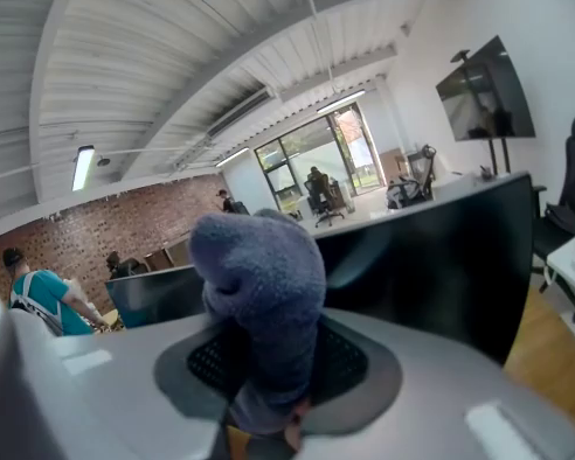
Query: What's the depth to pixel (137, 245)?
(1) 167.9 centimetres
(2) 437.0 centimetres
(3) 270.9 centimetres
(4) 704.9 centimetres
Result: (3)
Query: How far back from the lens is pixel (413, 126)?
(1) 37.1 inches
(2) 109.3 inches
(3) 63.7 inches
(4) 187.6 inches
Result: (2)
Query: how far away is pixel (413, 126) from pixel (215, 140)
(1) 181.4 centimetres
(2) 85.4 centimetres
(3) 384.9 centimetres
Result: (3)
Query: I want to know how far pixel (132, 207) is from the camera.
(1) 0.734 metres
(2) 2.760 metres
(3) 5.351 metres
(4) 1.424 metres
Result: (2)
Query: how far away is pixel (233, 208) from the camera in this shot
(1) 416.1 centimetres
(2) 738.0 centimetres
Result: (1)
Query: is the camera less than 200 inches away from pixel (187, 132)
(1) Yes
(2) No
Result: (1)
